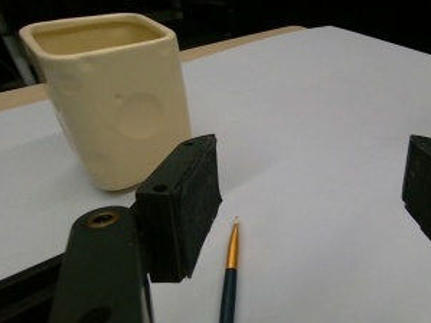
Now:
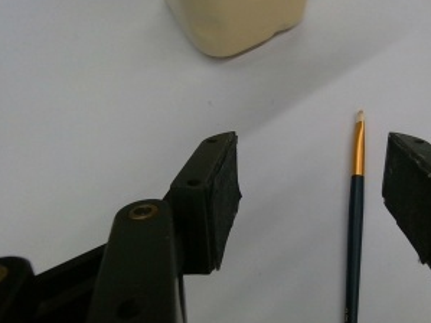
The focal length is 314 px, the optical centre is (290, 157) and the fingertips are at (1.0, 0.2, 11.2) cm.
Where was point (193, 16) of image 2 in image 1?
[85, 154]
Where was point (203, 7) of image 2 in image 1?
[91, 145]
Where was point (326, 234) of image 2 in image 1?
out of view
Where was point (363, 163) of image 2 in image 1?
[236, 257]
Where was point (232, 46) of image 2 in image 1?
[121, 180]
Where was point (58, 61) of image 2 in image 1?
out of view
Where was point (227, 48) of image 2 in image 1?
[116, 181]
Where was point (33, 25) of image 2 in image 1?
out of view
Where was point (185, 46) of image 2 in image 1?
[87, 188]
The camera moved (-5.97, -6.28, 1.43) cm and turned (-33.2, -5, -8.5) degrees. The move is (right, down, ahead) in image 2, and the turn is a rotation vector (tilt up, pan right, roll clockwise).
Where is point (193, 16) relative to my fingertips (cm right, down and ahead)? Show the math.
Same point in image 1: (85, 154)
Lens distortion: small
With the camera's turn undone = (85, 154) rotated by (33.2, 5, 8.5) degrees = (99, -83)
Parallax in y = -83 - 16 = -99 px
Pixels from centre = -83 - 157 = -240 px
Depth = (focal length * move down - pixels from centre * move ahead) / parallax = (314 * (-6.28) - (-240) * 1.43) / (-99) = (-1971.92 - (-343.2)) / (-99) = -1628.72 / (-99) = 16.5 cm
Right of the camera = (x - centre x) * depth / focal length = (193 - 290) * 16.5 / 314 = -5.1 cm
Down from the camera = (y - centre y) * depth / focal length = (16 - 157) * 16.5 / 314 = -7.4 cm
From the fingertips = (right, down, depth) - fingertips = (-5.1, -7.4, 16.5) - (1.0, 0.2, 11.2) = (-6.1, -7.6, 5.3) cm
If I closed now, would that point be between the fingertips? no
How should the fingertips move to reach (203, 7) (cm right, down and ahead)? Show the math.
Same point in image 1: (91, 145)
Lens distortion: small
With the camera's turn undone = (91, 145) rotated by (33.2, 5, 8.5) degrees = (104, -96)
Parallax in y = -96 - 7 = -103 px
Pixels from centre = -96 - 157 = -253 px
Depth = (focal length * move down - pixels from centre * move ahead) / parallax = (314 * (-6.28) - (-253) * 1.43) / (-103) = (-1971.92 - (-361.79)) / (-103) = -1610.13 / (-103) = 15.6 cm
Right of the camera = (x - centre x) * depth / focal length = (203 - 290) * 15.6 / 314 = -4.3 cm
Down from the camera = (y - centre y) * depth / focal length = (7 - 157) * 15.6 / 314 = -7.5 cm
From the fingertips = (right, down, depth) - fingertips = (-4.3, -7.5, 15.6) - (1.0, 0.2, 11.2) = (-5.3, -7.7, 4.4) cm
If I closed now, would that point be between the fingertips? no
